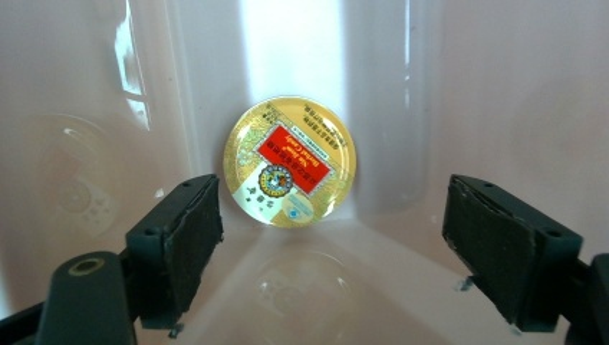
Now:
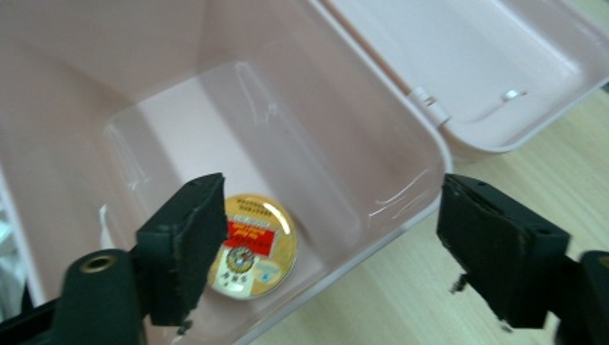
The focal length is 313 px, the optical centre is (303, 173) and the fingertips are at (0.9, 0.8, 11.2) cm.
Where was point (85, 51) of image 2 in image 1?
out of view
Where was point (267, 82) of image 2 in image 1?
out of view
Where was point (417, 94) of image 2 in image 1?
out of view
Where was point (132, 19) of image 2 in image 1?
out of view
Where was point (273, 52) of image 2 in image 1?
out of view
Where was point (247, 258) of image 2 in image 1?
[284, 183]
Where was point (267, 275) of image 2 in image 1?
[297, 212]
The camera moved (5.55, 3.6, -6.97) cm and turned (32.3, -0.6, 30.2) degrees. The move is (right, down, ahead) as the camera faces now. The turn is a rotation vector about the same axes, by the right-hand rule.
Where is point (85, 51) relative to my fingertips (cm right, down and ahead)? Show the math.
In image 1: out of view, so can't triangulate
Depth by eye: about 20.8 cm
Right of the camera: about -14.7 cm
Down from the camera: about -8.2 cm
From the fingertips = (right, down, depth) - fingertips = (-14.7, -8.2, 20.8) - (0.9, 0.8, 11.2) = (-15.6, -9.0, 9.6) cm
Between the fingers? no
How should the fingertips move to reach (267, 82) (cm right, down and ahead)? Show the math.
In image 1: out of view, so can't triangulate
Depth by eye: about 27.8 cm
Right of the camera = (x - centre x) * depth / focal length = (267 - 303) * 27.8 / 313 = -3.2 cm
Down from the camera = (y - centre y) * depth / focal length = (82 - 173) * 27.8 / 313 = -8.1 cm
From the fingertips = (right, down, depth) - fingertips = (-3.2, -8.1, 27.8) - (0.9, 0.8, 11.2) = (-4.1, -8.9, 16.6) cm
Between the fingers? no
